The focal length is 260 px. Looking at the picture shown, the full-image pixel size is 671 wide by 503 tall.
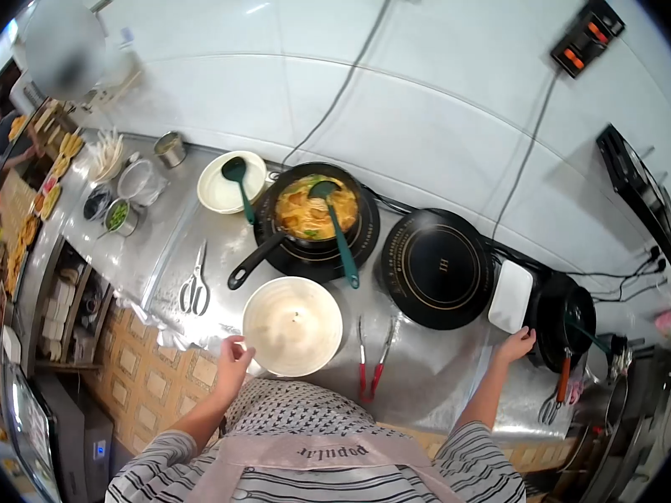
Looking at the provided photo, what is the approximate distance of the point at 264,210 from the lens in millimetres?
652

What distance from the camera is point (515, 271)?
26.42 inches

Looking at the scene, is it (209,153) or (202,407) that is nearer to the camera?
(202,407)

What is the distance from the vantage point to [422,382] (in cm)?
59.2

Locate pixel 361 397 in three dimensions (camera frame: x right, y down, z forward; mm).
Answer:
(68, 372, 580)

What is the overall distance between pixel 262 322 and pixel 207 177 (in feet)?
1.536

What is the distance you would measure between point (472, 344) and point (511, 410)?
0.301m

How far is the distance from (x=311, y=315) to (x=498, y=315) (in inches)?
21.42

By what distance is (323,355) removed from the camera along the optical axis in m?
0.554

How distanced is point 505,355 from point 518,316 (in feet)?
0.819

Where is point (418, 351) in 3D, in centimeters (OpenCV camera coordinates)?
(22.1, 26.4, 62.1)

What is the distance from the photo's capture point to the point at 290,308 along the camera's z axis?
623 millimetres

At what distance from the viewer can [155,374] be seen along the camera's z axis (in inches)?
47.55

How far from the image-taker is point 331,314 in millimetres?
567

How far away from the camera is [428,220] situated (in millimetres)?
668

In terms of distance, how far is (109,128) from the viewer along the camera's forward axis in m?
0.745

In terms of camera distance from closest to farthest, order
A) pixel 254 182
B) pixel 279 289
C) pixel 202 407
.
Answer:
pixel 202 407 < pixel 279 289 < pixel 254 182

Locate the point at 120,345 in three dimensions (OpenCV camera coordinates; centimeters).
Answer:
(-151.2, 66.8, 124.6)

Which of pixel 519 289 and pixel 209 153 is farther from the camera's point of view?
pixel 209 153

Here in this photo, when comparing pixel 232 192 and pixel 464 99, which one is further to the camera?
pixel 232 192

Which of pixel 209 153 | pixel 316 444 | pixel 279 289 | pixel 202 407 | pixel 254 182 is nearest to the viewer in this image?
pixel 316 444

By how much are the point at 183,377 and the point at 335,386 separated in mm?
1219

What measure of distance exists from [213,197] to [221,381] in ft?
1.832
